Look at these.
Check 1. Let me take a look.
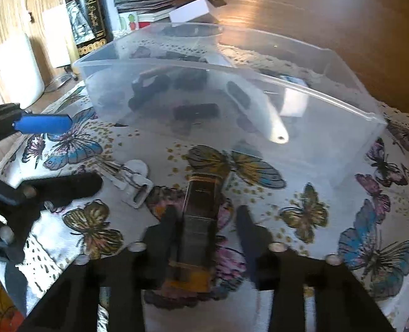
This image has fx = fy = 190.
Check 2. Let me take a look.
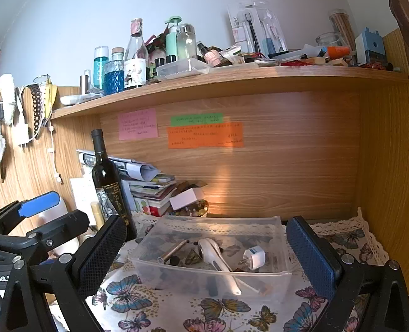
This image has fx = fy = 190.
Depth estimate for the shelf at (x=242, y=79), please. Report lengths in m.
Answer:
0.232
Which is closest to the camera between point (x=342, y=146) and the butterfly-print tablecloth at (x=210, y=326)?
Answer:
butterfly-print tablecloth at (x=210, y=326)
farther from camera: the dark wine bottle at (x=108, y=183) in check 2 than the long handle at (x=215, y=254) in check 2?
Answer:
Yes
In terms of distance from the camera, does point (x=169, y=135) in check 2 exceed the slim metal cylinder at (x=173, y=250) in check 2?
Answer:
Yes
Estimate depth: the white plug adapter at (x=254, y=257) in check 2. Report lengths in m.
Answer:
0.304
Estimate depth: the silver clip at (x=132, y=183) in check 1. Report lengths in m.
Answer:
0.137
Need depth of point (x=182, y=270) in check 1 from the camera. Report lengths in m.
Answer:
0.089
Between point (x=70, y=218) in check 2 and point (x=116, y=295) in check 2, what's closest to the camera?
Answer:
point (x=70, y=218) in check 2
